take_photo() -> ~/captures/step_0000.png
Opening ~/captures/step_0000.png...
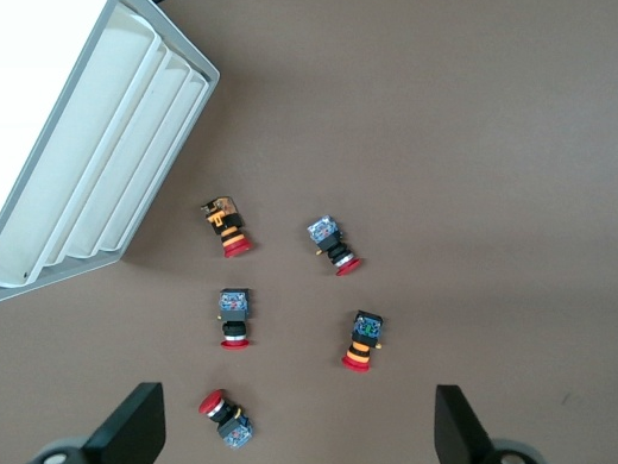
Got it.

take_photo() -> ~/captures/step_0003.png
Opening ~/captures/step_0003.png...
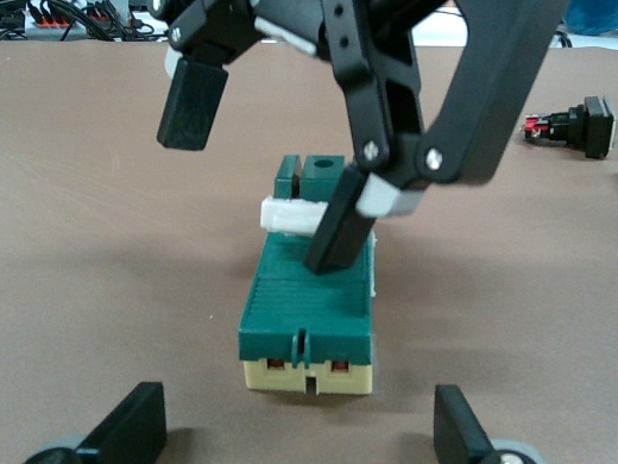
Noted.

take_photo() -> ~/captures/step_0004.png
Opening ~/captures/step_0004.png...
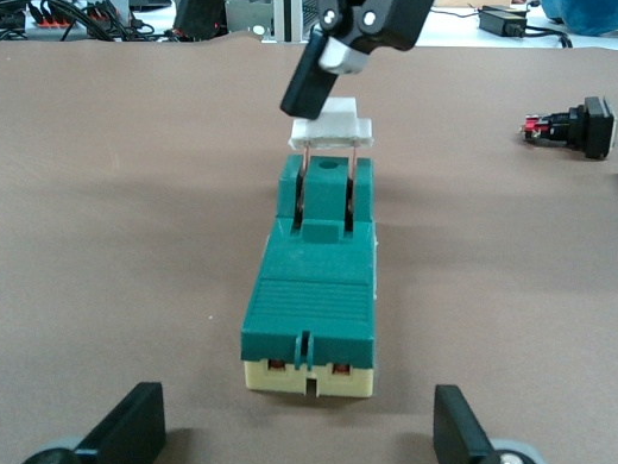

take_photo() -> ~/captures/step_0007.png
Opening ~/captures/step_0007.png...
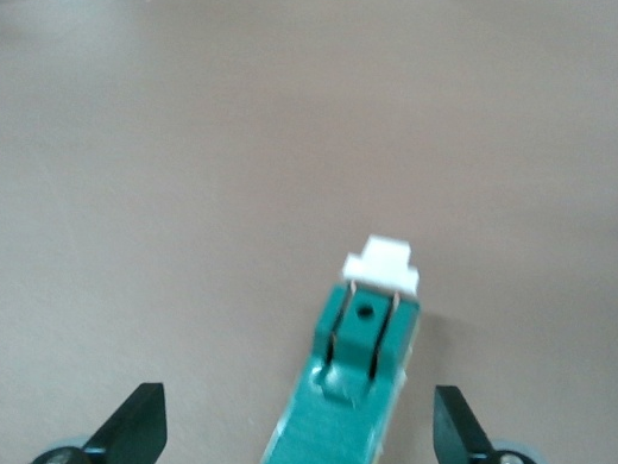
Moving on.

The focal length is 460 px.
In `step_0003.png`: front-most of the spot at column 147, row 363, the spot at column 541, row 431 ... The spot at column 541, row 431
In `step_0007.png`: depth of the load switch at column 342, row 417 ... 20.4 centimetres
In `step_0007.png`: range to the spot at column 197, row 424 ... 24.1 centimetres
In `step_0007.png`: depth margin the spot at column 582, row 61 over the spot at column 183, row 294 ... 12.8 centimetres
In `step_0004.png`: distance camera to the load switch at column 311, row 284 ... 16.4 centimetres
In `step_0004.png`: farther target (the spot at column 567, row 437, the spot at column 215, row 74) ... The spot at column 215, row 74
